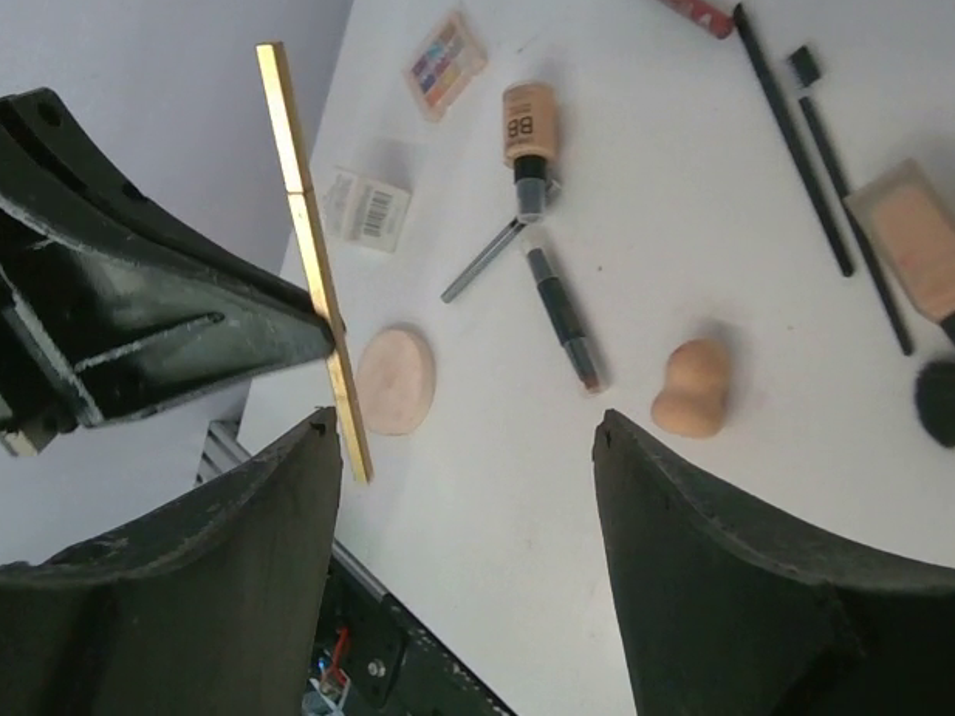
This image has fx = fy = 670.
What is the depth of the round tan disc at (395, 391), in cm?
55.7
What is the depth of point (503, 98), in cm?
46.9
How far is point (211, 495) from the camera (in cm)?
9.5
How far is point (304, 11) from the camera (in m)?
0.712
